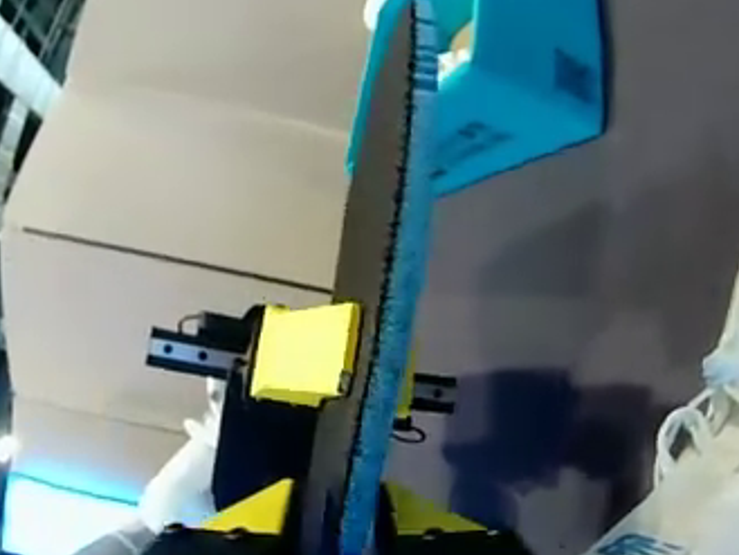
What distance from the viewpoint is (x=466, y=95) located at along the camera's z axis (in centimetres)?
37.6

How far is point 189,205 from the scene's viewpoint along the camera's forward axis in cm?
155.6

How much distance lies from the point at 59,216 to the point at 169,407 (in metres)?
0.874

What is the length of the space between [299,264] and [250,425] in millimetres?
1483

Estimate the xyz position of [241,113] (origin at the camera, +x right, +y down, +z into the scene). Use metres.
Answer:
(-0.487, -0.643, 1.714)

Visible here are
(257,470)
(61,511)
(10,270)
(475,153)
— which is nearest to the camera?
(257,470)

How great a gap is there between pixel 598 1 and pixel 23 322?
193.8cm

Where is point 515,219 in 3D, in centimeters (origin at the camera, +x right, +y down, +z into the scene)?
(15.6, -6.3, 48.5)

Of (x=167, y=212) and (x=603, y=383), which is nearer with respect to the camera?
(x=603, y=383)

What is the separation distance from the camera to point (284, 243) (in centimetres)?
165.3

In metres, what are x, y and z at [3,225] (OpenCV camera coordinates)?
(-1.278, -0.208, 1.294)

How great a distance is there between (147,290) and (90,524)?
3.494ft

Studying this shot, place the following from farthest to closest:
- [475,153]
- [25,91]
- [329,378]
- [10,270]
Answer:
[25,91]
[10,270]
[475,153]
[329,378]

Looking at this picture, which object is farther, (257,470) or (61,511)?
(61,511)

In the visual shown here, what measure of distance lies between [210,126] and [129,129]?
311 millimetres

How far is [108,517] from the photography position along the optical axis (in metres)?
1.578

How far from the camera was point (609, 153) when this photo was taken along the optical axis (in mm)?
359

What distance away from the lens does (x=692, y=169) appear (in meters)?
0.271

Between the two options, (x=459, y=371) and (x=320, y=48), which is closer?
(x=459, y=371)

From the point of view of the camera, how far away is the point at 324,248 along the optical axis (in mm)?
1705

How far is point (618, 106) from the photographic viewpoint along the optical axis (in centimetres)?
35.2

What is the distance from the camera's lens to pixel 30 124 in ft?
15.946

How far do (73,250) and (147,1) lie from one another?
101.4cm
